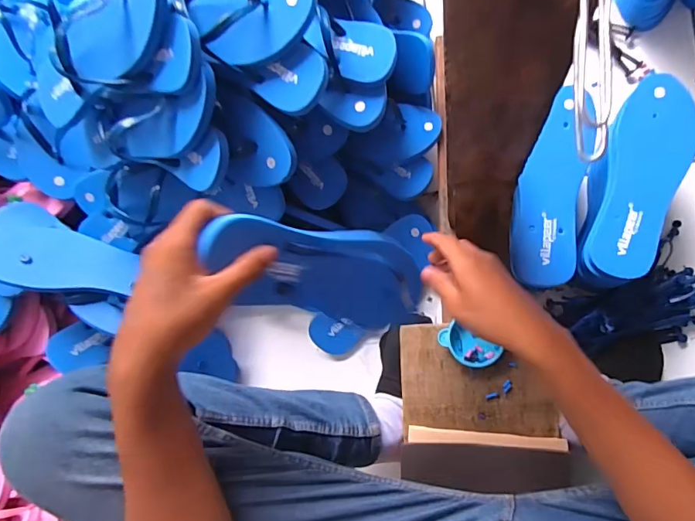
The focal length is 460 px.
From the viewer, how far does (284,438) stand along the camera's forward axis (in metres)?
0.496

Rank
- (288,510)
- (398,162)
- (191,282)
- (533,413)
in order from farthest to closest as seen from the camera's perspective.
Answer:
(398,162) > (533,413) > (288,510) > (191,282)

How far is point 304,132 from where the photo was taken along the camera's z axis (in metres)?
0.633

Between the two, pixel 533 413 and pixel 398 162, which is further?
pixel 398 162

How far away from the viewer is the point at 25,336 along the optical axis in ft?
2.394

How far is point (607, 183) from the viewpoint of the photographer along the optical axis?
54.3 cm

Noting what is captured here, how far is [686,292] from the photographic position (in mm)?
558

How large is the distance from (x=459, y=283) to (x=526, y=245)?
162 mm

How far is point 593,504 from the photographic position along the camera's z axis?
37.6 centimetres

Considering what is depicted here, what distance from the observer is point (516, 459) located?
0.612 metres

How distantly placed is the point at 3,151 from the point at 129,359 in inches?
20.99

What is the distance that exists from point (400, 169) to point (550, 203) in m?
0.216

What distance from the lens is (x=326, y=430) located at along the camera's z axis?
0.528 meters

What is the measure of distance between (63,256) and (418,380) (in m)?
0.502

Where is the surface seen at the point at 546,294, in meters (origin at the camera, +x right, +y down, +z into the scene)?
(0.301, 0.051, 0.654)

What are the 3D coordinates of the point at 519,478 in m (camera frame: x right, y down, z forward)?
(0.248, 0.312, 0.605)

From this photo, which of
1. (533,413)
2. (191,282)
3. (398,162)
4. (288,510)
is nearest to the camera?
(191,282)

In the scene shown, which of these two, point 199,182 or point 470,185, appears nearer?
point 470,185

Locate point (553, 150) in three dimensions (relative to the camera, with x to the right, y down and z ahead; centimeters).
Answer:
(25.1, -13.1, 54.1)

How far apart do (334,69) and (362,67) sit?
0.034 metres

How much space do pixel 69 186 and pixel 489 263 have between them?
1.951 feet

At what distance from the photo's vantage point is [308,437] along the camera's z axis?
0.514 meters

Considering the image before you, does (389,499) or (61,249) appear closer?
(389,499)
